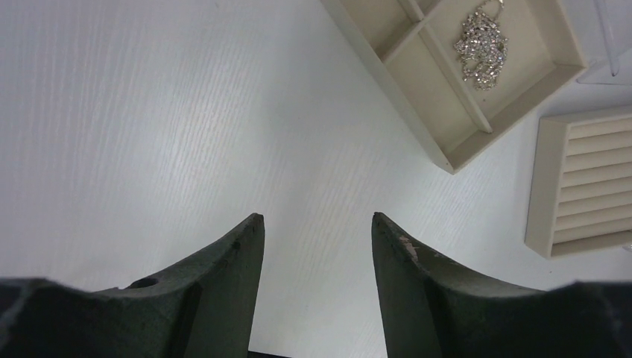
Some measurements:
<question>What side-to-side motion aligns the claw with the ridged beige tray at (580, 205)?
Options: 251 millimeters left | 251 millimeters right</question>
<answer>251 millimeters right</answer>
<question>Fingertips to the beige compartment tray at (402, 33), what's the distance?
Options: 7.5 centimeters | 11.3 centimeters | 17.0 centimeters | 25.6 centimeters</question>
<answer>17.0 centimeters</answer>
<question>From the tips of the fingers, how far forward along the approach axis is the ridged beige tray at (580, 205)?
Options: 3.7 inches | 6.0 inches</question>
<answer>3.7 inches</answer>
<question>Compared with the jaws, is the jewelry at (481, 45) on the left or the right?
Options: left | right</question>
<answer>right</answer>
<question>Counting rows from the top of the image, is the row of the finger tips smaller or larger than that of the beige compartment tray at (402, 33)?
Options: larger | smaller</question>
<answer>larger</answer>
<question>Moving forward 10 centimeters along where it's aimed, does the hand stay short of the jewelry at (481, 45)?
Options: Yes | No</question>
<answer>Yes</answer>
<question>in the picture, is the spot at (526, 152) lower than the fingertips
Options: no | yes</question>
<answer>no</answer>
